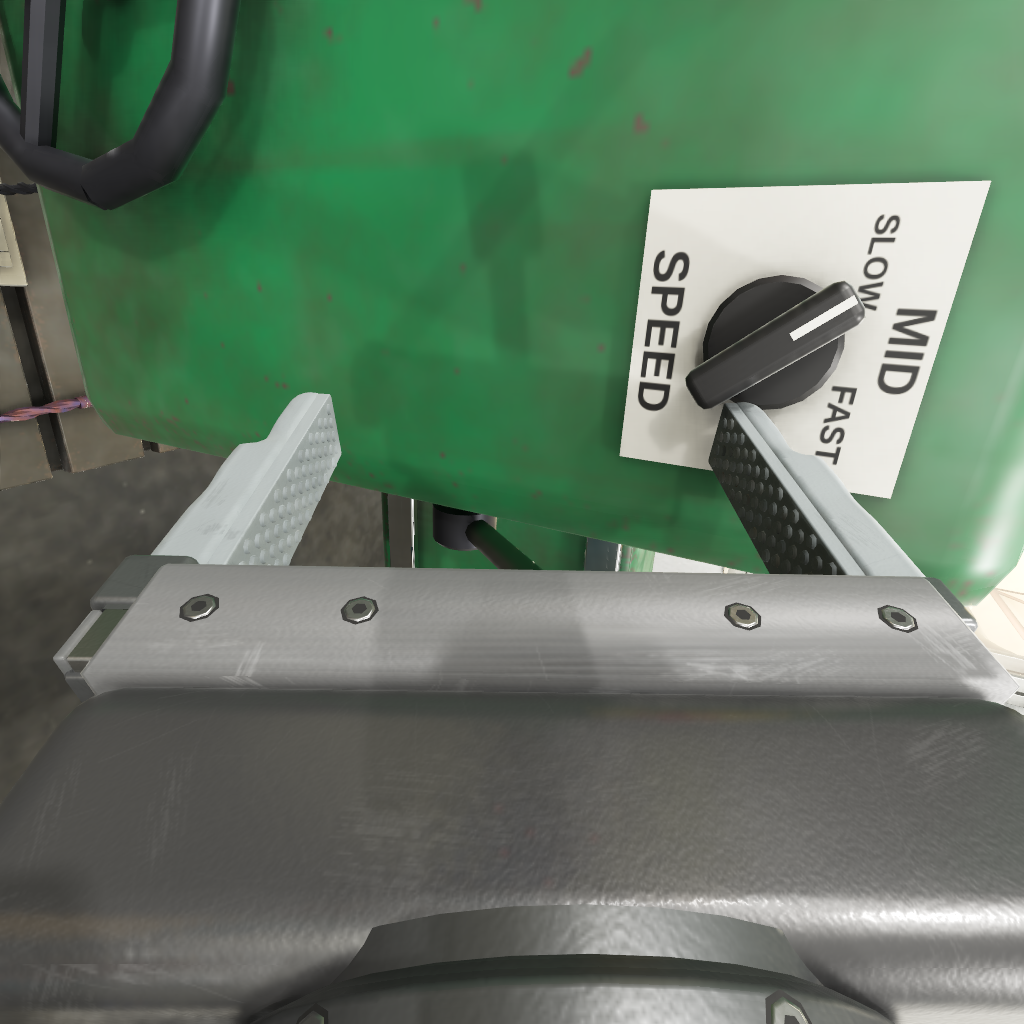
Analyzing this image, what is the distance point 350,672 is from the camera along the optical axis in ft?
0.21

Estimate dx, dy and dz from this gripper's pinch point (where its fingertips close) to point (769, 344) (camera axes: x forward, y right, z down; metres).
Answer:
(-0.022, 0.061, -0.018)

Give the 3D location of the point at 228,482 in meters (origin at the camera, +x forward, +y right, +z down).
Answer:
(0.117, -0.060, -0.006)

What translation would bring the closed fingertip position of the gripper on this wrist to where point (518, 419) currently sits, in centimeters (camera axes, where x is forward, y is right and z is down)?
(5.2, -0.2, -1.1)

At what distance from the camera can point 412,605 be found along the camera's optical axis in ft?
0.24

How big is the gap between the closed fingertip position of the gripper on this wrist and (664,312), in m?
0.06

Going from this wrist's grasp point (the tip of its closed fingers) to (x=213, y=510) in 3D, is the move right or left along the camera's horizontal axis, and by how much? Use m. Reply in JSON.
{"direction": "left", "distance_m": 0.063}

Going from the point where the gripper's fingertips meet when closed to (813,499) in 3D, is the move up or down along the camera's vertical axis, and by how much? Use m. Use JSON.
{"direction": "down", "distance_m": 0.022}

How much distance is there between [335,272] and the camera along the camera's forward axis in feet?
0.75

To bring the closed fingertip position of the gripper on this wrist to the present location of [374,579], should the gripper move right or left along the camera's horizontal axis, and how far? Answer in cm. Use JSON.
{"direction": "left", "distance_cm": 2.4}

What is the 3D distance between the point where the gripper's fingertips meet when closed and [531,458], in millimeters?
55

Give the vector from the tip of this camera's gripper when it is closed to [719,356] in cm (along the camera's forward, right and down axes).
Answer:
(-1.5, 5.1, -1.7)

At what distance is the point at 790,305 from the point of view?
15.5 cm

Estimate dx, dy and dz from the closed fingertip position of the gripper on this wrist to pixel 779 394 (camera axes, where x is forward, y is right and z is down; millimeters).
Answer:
(1, 75, -10)

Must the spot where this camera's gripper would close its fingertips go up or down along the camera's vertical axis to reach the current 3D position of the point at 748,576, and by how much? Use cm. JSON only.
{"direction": "down", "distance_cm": 3.4}

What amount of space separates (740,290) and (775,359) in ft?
0.10

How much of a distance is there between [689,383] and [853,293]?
4.2 cm

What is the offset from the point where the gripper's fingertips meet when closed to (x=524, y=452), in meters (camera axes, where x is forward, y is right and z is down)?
(0.055, 0.000, 0.001)

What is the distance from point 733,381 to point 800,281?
3.7 cm

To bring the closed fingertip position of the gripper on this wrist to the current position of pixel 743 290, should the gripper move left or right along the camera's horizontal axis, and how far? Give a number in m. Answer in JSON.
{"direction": "right", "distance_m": 0.062}
